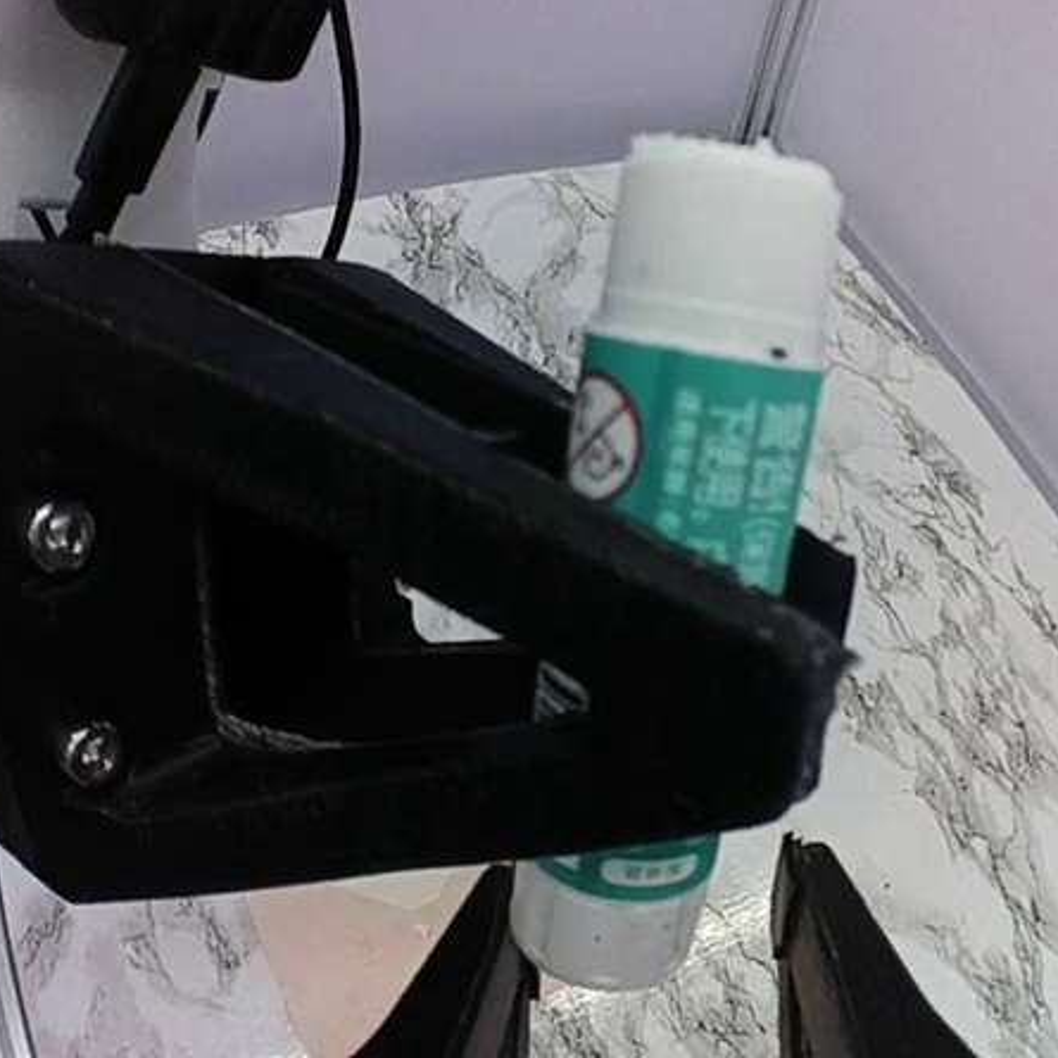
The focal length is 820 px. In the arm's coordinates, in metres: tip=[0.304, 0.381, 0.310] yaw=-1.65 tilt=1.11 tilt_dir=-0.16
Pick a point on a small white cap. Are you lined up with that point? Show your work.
Small white cap: pixel (726, 227)
Going straight down, the gripper lands at: (638, 898)
Offset right in the image ≈ -0.007 m (measured in the arm's xy plane; from this camera angle, the point appears right of the landing spot)
Offset up in the image ≈ 0.033 m
Image right, in the arm's axes = (cos(yaw), sin(yaw)) = (cos(-1.65), sin(-1.65)) = (-0.079, -0.997)
Image up, in the arm's axes = (-sin(yaw), cos(yaw)) = (0.997, -0.079)
Move = offset right * image right + offset up * image up = -0.007 * (-0.079, -0.997) + 0.033 * (0.997, -0.079) = (0.033, 0.004) m
New position = tip + move = (0.304, 0.381) + (0.033, 0.004) = (0.337, 0.385) m
Distance to move = sqrt(0.033^2 + 0.004^2) = 0.033 m
Lined up (within 0.02 m)? 0.033 >= 0.02, so no
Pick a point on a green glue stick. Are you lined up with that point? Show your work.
Green glue stick: pixel (704, 343)
Going straight down, the gripper lands at: (638, 898)
Offset right in the image ≈ -0.007 m (measured in the arm's xy plane; from this camera angle, the point appears right of the landing spot)
Offset up in the image ≈ 0.027 m
Image right, in the arm's axes = (cos(yaw), sin(yaw)) = (cos(-1.65), sin(-1.65)) = (-0.079, -0.997)
Image up, in the arm's axes = (-sin(yaw), cos(yaw)) = (0.997, -0.079)
Move = offset right * image right + offset up * image up = -0.007 * (-0.079, -0.997) + 0.027 * (0.997, -0.079) = (0.027, 0.005) m
New position = tip + move = (0.304, 0.381) + (0.027, 0.005) = (0.331, 0.386) m
Distance to move = sqrt(0.027^2 + 0.005^2) = 0.027 m
Lined up (within 0.02 m)? 0.027 >= 0.02, so no
